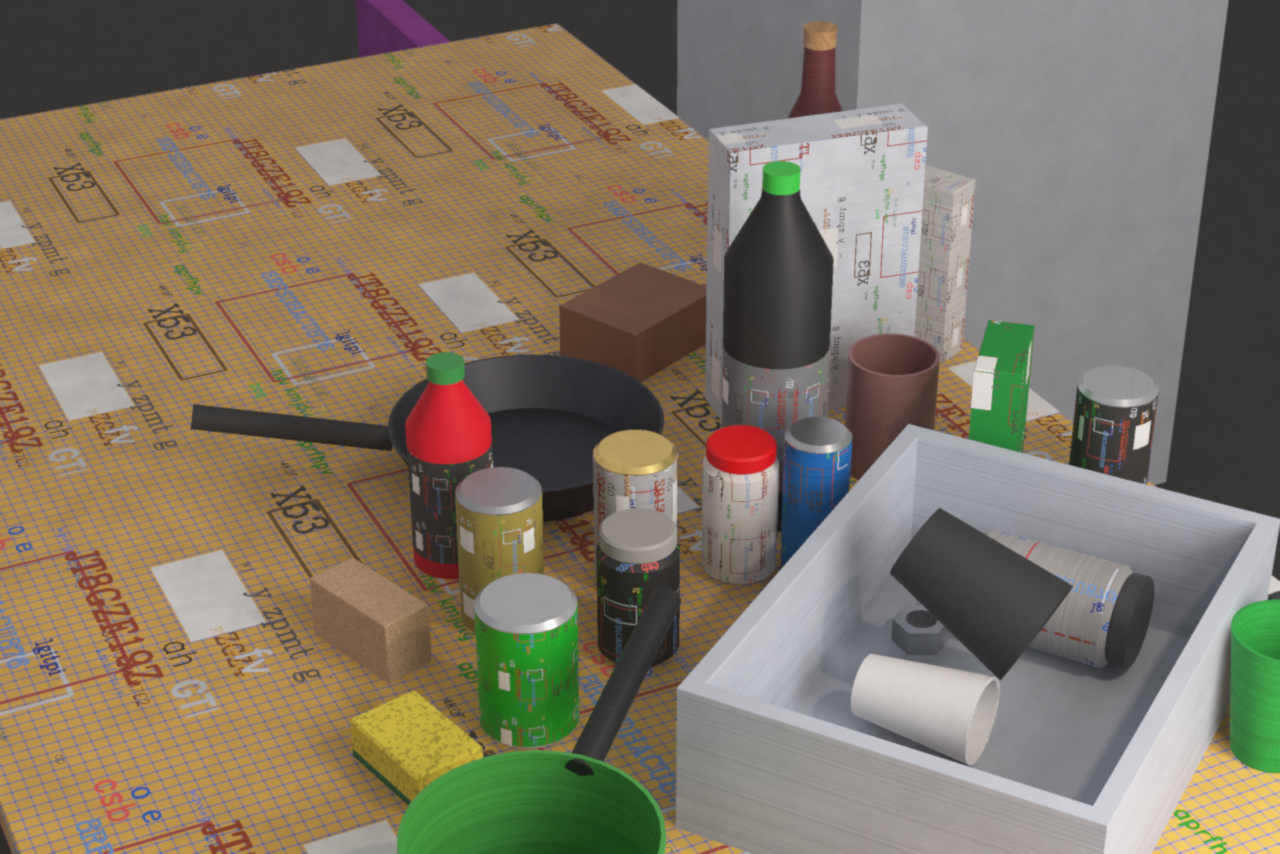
### In this image, is the box at [371, 620] over 3 m away from the camera? True or false?
False.

### Estimate depth: point [931, 213]. Give it in m. Answer in a sentence.
The distance between the camera and point [931, 213] comes out to 2.14 m.

### Along the viewing direction, how far away is the bottle at [776, 314] (m)? Tell me briefly.
The bottle at [776, 314] sits 1.85 m from the camera.

